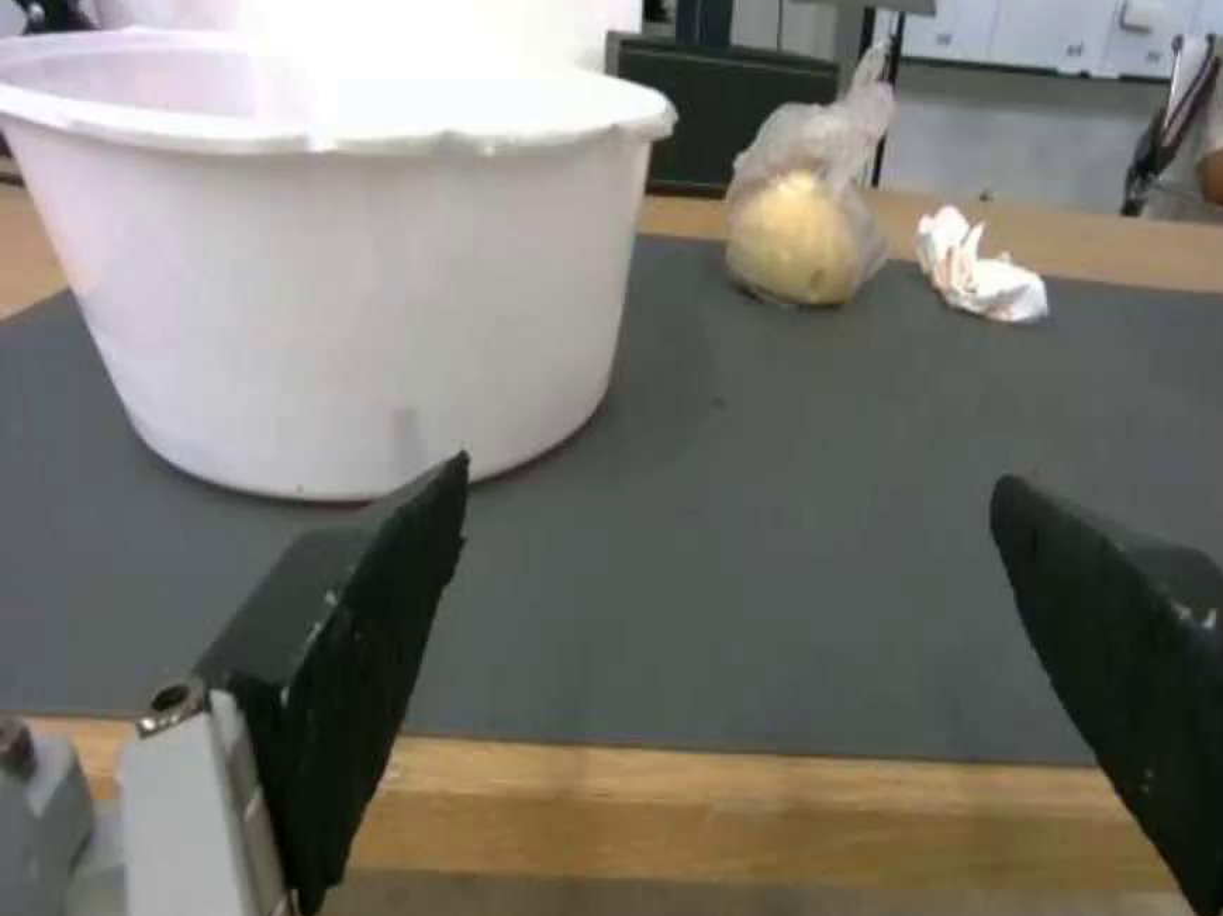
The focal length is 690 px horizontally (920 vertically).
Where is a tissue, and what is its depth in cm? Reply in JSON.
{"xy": [992, 289], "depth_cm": 42.5}
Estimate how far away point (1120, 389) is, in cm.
36.4
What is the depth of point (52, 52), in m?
0.237
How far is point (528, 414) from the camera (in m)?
0.245
